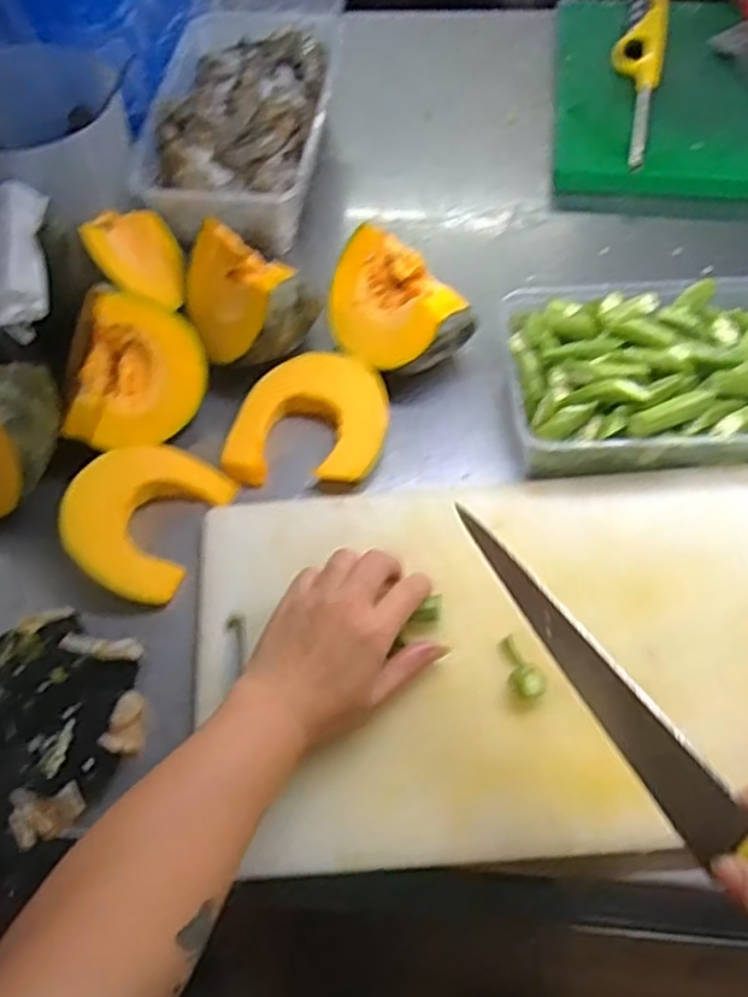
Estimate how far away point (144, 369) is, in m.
0.545
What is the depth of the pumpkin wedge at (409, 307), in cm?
62.1
